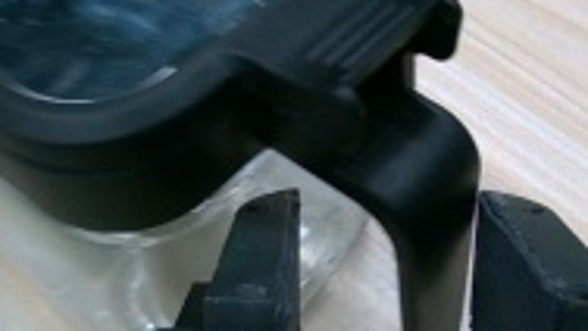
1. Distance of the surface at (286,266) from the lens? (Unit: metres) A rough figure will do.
0.08 m
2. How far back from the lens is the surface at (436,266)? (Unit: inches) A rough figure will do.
3 in
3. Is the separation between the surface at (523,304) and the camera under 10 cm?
yes
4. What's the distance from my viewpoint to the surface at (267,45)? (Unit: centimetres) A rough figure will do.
9 cm
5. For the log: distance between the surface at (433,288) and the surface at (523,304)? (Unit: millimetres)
13 mm
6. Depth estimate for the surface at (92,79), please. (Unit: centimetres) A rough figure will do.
9 cm
